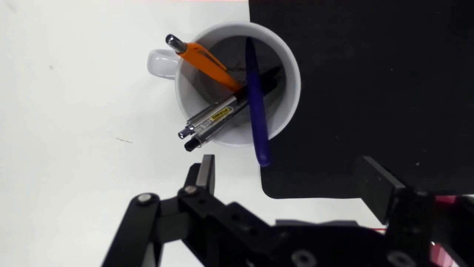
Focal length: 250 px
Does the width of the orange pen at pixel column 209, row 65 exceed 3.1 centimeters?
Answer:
No
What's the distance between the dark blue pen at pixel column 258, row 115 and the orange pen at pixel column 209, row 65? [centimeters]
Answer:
~5.0 centimeters
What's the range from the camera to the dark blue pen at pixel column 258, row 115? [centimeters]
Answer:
~18.4 centimeters
